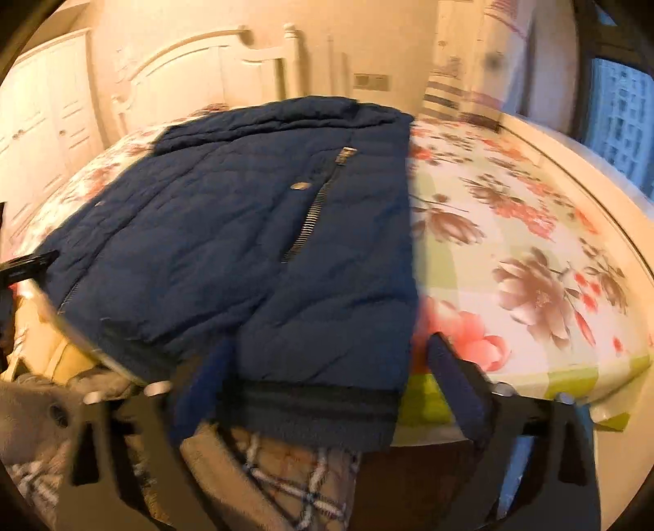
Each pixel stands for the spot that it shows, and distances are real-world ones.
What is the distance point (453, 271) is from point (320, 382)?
0.104 meters

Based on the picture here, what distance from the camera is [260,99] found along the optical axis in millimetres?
1090

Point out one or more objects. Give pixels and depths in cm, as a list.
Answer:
- bed (531, 245): 15.5 cm

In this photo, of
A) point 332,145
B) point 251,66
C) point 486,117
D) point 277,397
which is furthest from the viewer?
point 251,66

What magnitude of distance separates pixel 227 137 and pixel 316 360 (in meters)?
0.383

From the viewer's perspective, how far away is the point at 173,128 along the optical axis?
15.89 inches

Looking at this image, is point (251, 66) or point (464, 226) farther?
point (251, 66)

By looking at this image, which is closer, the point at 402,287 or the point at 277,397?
the point at 277,397

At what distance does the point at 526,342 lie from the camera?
0.101 meters

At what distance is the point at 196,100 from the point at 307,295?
5.395 ft

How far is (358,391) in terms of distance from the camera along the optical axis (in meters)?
0.087

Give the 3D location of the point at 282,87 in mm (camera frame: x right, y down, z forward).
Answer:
(-236, -939, 1035)

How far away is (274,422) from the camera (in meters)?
0.084

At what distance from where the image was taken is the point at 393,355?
0.309ft

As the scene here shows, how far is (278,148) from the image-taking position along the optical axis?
260mm

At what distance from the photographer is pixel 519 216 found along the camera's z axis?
0.600ft

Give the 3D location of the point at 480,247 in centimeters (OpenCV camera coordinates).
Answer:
(10.7, -1.6, 15.4)

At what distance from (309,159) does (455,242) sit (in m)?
0.158
